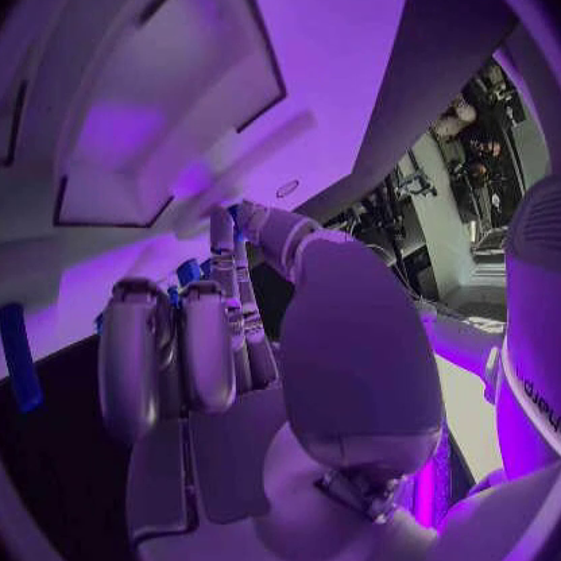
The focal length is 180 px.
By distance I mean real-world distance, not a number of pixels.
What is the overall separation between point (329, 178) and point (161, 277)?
0.21m

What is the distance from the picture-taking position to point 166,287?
7.70 inches

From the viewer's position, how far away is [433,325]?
38.3 centimetres

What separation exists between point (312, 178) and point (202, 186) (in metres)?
0.12

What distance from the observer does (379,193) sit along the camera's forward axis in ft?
1.72

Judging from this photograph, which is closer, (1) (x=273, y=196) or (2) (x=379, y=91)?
(2) (x=379, y=91)

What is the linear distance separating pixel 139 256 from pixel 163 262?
0.111ft

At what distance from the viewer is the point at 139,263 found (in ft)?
0.38

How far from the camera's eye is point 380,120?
0.12 m

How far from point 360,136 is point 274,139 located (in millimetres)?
100

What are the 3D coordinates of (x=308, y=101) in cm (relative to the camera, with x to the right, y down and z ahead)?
(1.4, -7.3, 7.5)

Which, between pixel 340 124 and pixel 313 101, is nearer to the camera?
pixel 313 101

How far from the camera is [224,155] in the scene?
8.1cm

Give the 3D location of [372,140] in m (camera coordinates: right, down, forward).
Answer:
(0.100, -0.122, 0.160)

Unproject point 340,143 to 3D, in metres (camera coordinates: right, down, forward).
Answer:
(0.051, -0.094, 0.134)

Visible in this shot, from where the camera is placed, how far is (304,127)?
3.66 inches

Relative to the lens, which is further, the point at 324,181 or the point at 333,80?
the point at 324,181

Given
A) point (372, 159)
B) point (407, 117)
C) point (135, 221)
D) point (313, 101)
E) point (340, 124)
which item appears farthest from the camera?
point (372, 159)

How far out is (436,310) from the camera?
39.4cm

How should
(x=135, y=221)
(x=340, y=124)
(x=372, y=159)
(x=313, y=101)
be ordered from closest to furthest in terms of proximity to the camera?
(x=135, y=221) → (x=313, y=101) → (x=340, y=124) → (x=372, y=159)

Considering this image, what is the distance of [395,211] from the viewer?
1.758 ft

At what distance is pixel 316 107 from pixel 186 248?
0.14 m

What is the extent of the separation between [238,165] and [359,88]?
0.08 m
